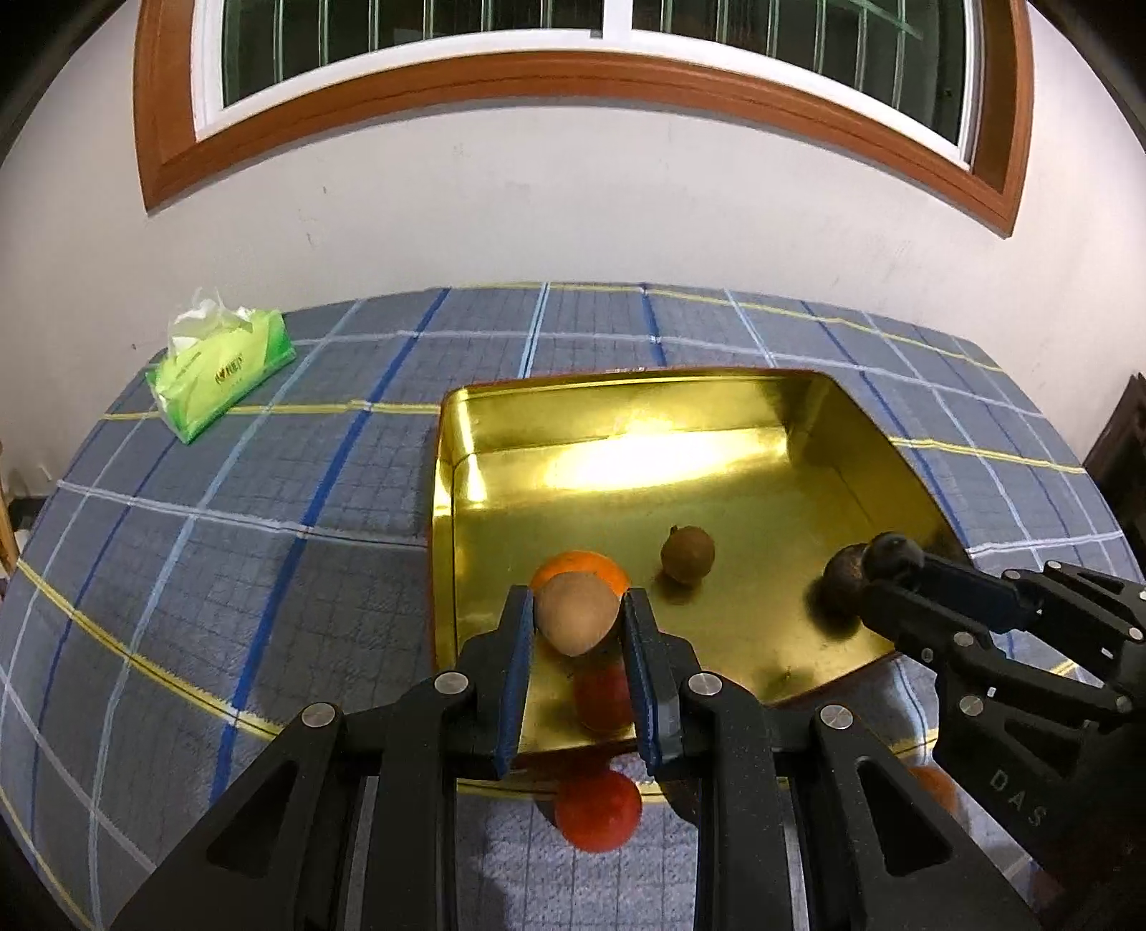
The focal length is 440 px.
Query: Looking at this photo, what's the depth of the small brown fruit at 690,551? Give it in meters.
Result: I'd say 0.186 meters.
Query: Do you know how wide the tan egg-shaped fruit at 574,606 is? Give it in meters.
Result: Something like 0.021 meters.
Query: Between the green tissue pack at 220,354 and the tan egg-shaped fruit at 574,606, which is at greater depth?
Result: The green tissue pack.
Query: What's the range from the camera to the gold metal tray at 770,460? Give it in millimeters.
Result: The camera is 259 millimeters from the gold metal tray at 770,460.
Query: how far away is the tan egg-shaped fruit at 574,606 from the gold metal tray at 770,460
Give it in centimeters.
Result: They're about 20.0 centimeters apart.
